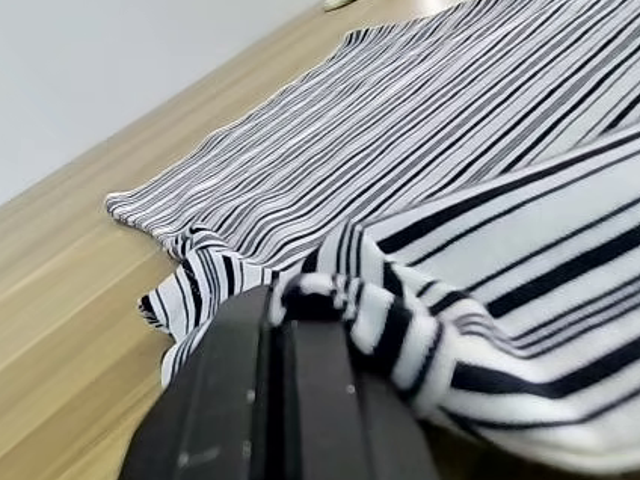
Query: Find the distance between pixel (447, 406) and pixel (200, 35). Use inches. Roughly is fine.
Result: Estimated: 27 inches.
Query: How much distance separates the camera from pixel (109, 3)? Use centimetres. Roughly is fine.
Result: I'd say 58 centimetres.
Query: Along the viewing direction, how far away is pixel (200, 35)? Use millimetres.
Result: Its depth is about 656 millimetres.
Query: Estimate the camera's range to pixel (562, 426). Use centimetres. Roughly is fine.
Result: Approximately 9 centimetres.
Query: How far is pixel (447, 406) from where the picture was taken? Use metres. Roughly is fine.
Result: 0.08 metres.
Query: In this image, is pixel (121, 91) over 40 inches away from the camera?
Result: no
